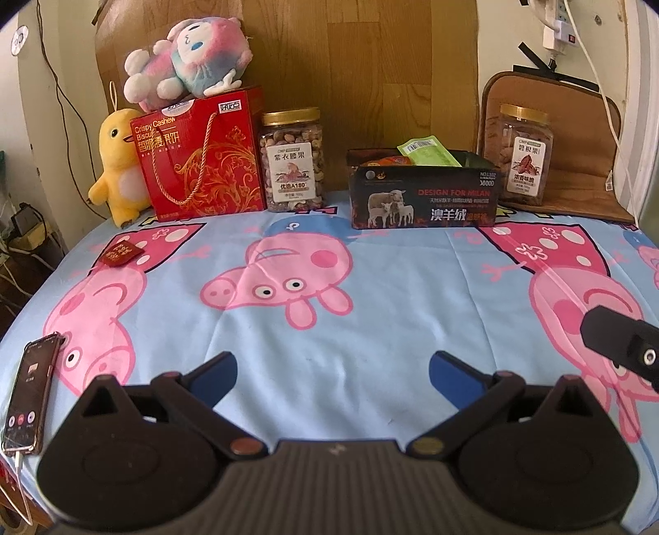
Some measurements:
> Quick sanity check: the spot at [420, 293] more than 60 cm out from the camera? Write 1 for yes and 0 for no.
0
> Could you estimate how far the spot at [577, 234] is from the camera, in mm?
349 mm
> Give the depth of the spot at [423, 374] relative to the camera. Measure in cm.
20.9 cm
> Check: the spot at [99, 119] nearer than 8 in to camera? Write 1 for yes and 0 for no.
0
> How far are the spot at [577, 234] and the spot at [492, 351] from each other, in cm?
29.8 cm
